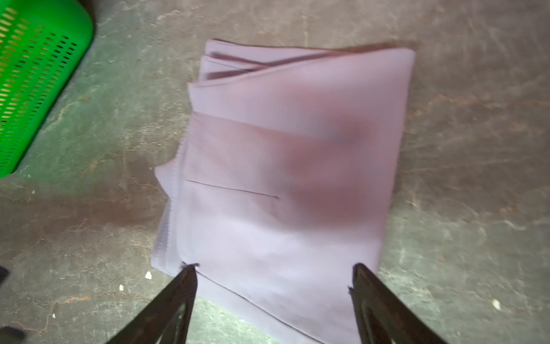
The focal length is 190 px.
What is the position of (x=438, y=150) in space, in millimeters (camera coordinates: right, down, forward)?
(134, -13, 154)

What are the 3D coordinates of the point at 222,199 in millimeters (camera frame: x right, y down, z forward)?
(-41, 24, 159)

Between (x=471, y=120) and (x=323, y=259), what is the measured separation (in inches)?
6.00

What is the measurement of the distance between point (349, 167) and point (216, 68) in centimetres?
17.2

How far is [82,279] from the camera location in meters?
0.268

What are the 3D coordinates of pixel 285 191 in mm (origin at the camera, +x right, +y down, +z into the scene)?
(11, 17, 152)

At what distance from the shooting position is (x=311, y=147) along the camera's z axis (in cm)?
15.5

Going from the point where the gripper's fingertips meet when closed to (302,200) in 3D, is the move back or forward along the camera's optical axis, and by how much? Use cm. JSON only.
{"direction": "forward", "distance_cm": 5.4}

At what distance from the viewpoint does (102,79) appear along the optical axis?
280 mm

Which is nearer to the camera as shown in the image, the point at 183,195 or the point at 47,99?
the point at 183,195

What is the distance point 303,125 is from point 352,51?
0.085 meters

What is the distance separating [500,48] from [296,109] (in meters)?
0.159

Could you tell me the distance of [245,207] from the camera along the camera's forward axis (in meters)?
0.155

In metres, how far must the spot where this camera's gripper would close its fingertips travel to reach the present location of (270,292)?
0.070

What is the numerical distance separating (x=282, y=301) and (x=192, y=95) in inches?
7.28

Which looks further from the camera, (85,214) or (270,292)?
(85,214)

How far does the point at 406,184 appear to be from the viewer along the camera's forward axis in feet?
0.523

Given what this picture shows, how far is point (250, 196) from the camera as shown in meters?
0.155

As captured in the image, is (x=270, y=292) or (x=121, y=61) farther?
(x=121, y=61)

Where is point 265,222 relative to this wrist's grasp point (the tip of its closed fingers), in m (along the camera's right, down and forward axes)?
(-0.005, -0.012, 0.055)

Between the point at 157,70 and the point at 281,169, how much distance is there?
0.218m

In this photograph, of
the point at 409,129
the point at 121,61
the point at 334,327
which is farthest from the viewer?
the point at 121,61

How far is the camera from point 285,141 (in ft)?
0.524

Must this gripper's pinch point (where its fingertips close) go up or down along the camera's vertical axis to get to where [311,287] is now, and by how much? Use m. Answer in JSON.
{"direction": "down", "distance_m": 0.033}

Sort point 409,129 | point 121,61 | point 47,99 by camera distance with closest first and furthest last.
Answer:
point 409,129, point 121,61, point 47,99

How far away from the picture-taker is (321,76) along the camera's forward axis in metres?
0.159

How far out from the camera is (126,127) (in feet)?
0.854
